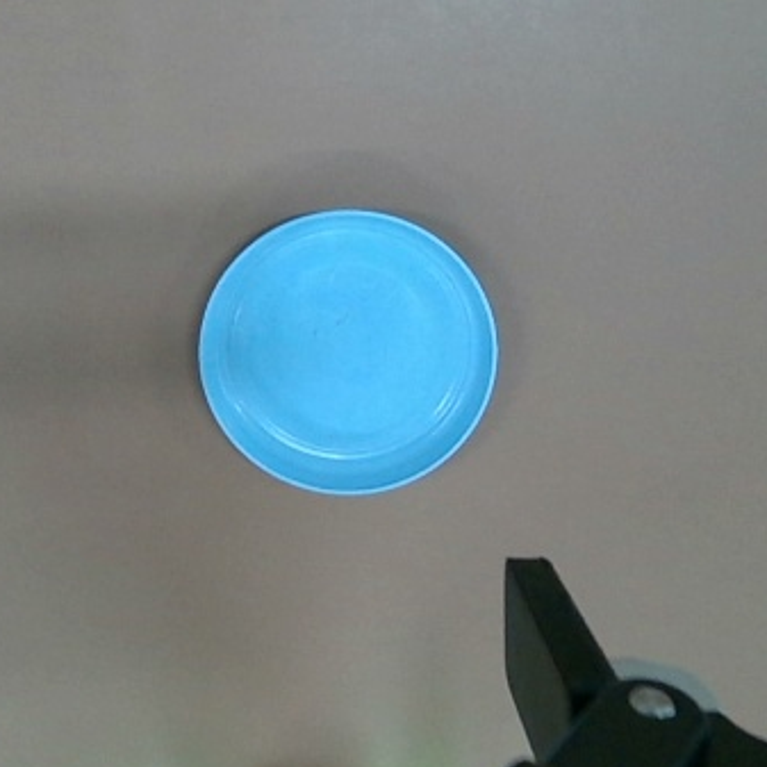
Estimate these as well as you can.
[request] Relative to where the hand is now, is the blue plate at (347, 353) left or right?
[reply] Right.
[request] Is the gripper going to be short of the blue plate at (347, 353) even after moving 680 mm in the direction it points?
[reply] Nope.
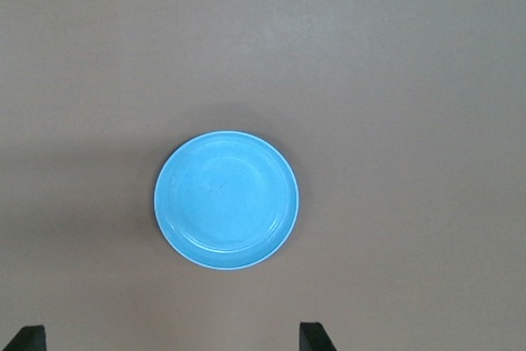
[request] Relative to where the hand is now, is the blue plate at (226, 198) left or right?
[reply] Right.
[request] Is the gripper going to be short of the blue plate at (226, 198) even after moving 1000 mm in the direction it points?
[reply] Nope.
